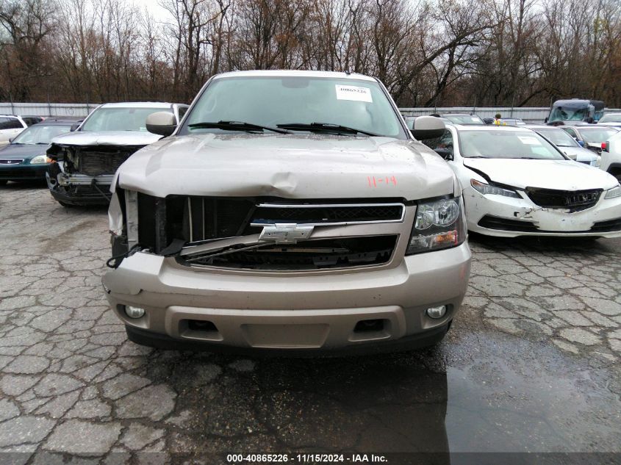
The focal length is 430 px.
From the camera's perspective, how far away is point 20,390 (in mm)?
2334

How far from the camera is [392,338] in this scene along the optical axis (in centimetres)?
202

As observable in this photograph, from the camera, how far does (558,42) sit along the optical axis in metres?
31.9

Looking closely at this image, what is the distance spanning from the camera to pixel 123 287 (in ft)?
6.60

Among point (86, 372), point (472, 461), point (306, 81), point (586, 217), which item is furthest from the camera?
point (586, 217)

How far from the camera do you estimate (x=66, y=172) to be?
636 centimetres

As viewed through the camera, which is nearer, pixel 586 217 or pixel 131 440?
pixel 131 440

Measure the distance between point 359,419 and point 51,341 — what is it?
83.2 inches

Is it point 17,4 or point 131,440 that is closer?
point 131,440

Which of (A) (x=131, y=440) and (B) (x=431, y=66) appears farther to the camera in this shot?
(B) (x=431, y=66)

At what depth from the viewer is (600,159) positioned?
31.1 ft

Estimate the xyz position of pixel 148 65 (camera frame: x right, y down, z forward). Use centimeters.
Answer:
(-1032, -1060, 2709)

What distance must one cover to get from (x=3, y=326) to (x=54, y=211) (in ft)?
14.6

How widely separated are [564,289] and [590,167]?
2.44m

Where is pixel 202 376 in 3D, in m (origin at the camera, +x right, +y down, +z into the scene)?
(-0.63, 0.84, 2.49)

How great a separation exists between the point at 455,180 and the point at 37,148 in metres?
10.0

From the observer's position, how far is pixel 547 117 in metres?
26.3

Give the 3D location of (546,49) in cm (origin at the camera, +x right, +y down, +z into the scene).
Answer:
(1773, -1376, 3206)

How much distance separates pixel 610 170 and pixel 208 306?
415 inches

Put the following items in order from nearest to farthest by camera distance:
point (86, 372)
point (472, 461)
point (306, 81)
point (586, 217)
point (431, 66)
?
point (472, 461) < point (86, 372) < point (306, 81) < point (586, 217) < point (431, 66)

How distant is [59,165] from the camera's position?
6406 millimetres

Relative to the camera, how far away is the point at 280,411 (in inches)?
86.5

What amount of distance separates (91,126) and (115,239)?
6.41m
